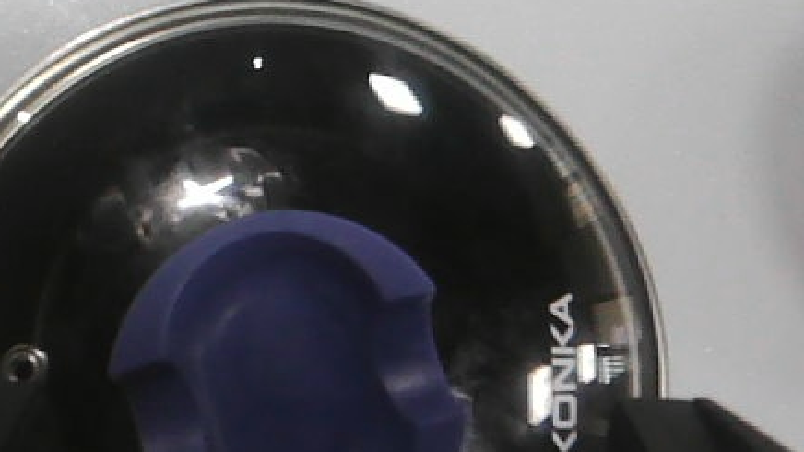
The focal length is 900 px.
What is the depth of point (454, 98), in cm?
20.0
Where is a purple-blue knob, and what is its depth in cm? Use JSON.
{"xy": [288, 397], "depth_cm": 15.1}
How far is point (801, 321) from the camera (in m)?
0.300
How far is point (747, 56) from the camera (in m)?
0.308
